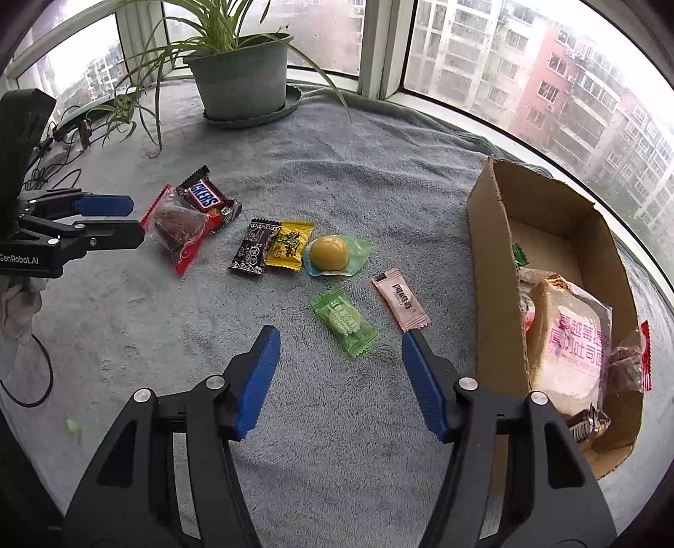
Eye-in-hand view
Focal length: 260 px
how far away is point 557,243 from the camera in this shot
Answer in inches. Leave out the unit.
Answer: 8
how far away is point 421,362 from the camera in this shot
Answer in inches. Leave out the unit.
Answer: 3
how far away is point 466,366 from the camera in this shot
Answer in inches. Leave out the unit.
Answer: 6
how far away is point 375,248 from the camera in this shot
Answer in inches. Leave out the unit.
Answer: 8
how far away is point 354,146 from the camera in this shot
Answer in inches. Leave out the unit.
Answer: 11
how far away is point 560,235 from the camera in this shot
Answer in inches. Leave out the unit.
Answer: 8
